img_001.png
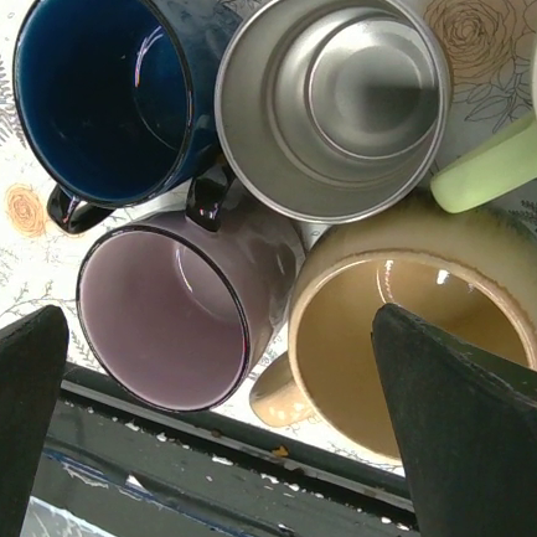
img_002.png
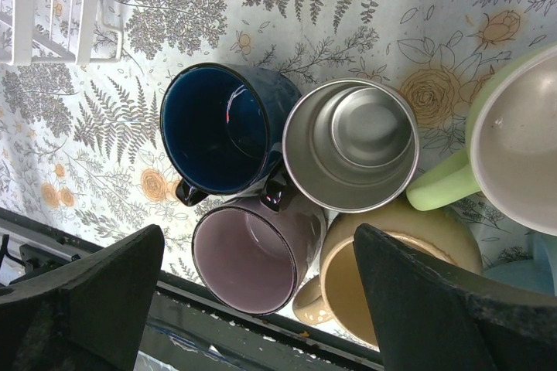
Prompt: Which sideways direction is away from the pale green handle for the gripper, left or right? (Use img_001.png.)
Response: left

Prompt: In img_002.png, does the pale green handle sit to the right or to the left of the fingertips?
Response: right

